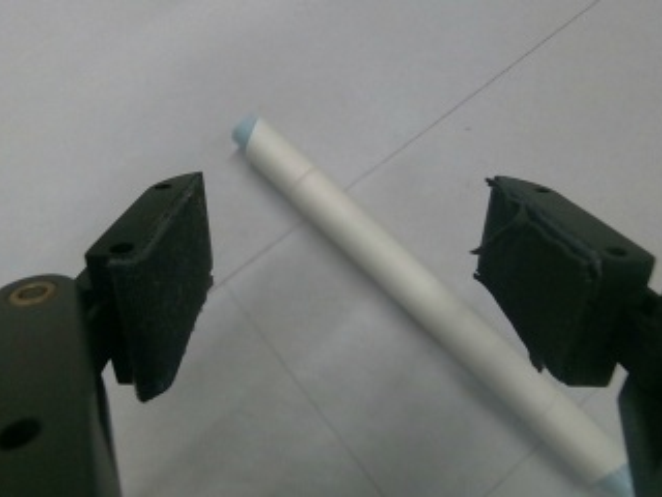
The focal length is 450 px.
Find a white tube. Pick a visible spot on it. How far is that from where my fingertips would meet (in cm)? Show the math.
Where the fingertips would meet: at (336, 229), depth ≈ 10.8 cm
White tube: at (555, 419), depth ≈ 11.6 cm
Forward = object depth - fingertip depth = 11.6 - 10.8 = 0.8 cm
Right of the fingertips ≈ 5.7 cm
Down from the fingertips ≈ 4.9 cm
Distance = √(forward² + right² + down²) = √(0.8² + 5.7² + 4.9²) = 7.6 cm
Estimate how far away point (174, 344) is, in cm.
8.5
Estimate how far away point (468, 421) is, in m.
0.12
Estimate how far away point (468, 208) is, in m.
0.14
